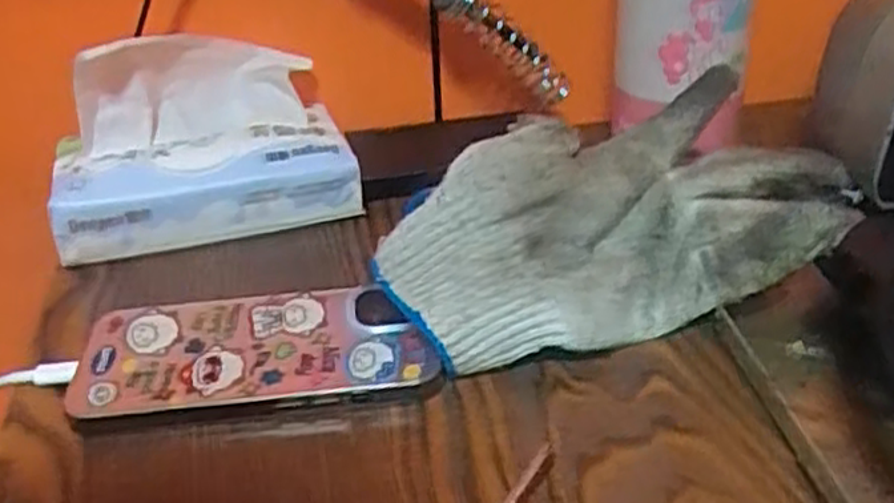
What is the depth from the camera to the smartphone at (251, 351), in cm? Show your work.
Opposite edges: (65, 389), (435, 354)
Real span across the line of sight ≈ 14.8 cm
Span in the image = √((435 − 65)² + (389 − 354)²) = 372 px
Focal length ≈ 890 px
Depth = focal length × real span / span in the image = 890 × 14.8 / 372 = 35.4 cm
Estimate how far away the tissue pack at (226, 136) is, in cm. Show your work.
Opposite edges: (53, 162), (358, 162)
Real span across the line of sight ≈ 15.8 cm
Span in the image = 358 − 53 = 305 px
Depth = focal length × real span / span in the image = 890 × 15.8 / 305 = 46.1 cm
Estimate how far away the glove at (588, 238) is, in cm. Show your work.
Opposite edges: (380, 285), (842, 162)
Real span across the line of sight ≈ 19.5 cm
Span in the image = √((842 − 380)² + (285 − 162)²) = 478 px
Depth = focal length × real span / span in the image = 890 × 19.5 / 478 = 36.3 cm
